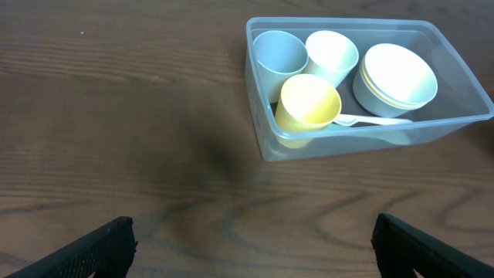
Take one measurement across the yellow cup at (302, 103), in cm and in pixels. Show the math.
Real size ≈ 7.3 cm
Endpoints: (280, 98), (339, 112)
Size in pixels = √((339 − 280)² + (112 − 98)²) = 61 px
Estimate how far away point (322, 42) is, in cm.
36.3
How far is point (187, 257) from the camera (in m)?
0.28
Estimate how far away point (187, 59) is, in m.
0.41
